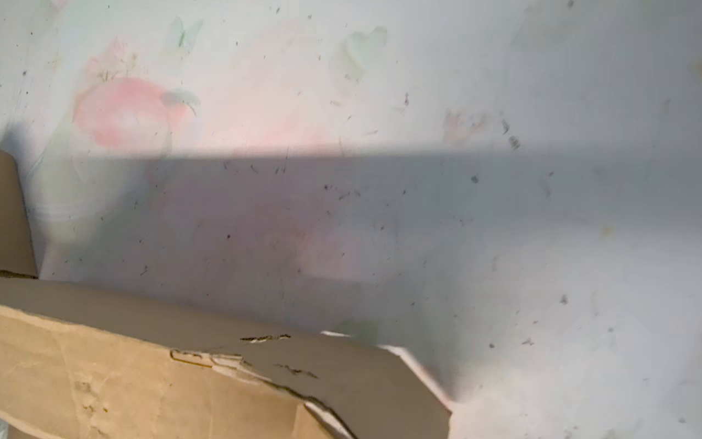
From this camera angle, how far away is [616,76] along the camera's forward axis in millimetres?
279

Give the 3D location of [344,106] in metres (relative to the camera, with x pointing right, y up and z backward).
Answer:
(-0.008, 0.083, -0.321)

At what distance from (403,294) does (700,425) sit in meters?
0.17

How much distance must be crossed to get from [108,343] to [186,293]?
0.19 metres

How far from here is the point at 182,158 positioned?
13.84 inches

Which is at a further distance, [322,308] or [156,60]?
[156,60]

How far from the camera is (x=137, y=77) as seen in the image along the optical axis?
0.39 meters

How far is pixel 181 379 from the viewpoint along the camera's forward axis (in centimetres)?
12.2

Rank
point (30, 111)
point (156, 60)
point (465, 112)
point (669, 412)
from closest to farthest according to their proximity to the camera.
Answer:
point (669, 412)
point (465, 112)
point (156, 60)
point (30, 111)

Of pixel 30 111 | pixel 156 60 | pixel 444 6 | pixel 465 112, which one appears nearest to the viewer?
pixel 465 112

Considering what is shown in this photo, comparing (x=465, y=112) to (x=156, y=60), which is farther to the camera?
(x=156, y=60)

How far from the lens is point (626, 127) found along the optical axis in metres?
0.27

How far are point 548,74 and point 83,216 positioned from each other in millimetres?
434

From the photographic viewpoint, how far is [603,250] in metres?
0.25

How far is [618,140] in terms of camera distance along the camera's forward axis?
0.27m

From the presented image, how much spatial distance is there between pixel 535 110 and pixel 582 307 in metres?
0.12

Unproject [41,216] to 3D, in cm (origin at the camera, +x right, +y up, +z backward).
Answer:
(-36.2, 0.6, -38.7)

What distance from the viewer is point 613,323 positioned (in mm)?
243

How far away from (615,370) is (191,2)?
460mm

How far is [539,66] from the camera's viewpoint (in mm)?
292

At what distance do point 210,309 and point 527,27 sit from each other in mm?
310

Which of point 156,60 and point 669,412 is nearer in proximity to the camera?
point 669,412

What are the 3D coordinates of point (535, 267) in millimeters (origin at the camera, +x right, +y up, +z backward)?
(115, -31, -260)
